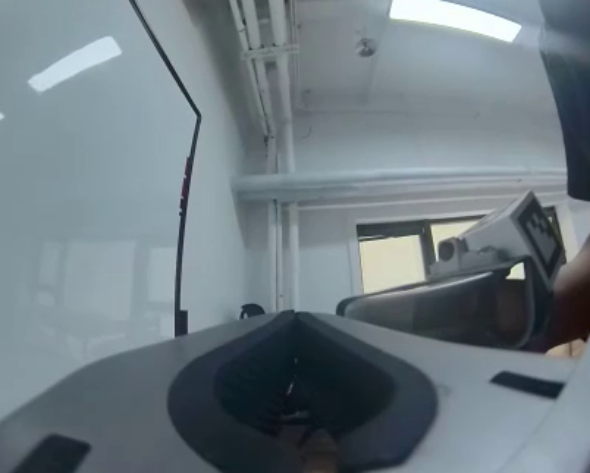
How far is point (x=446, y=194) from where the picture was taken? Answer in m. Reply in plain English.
The camera sees point (x=446, y=194) at a depth of 2.293 m.

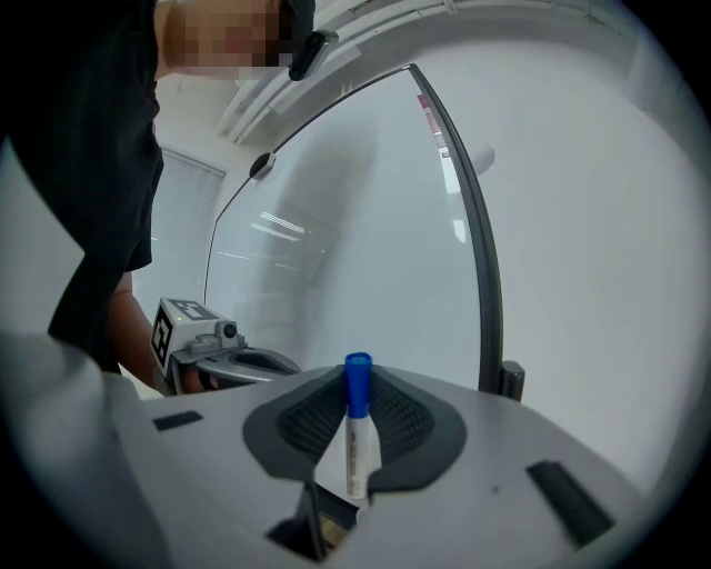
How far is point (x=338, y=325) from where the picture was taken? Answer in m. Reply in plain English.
The camera sees point (x=338, y=325) at a depth of 0.224 m.

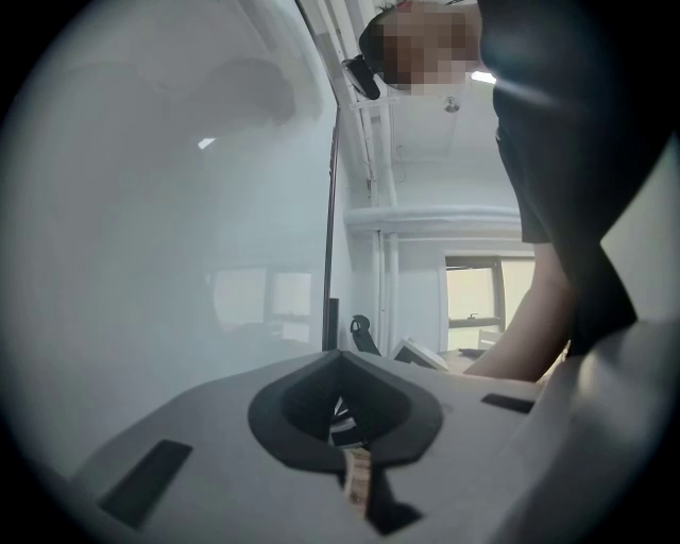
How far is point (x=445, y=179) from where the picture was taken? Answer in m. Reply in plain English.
The camera sees point (x=445, y=179) at a depth of 1.784 m.

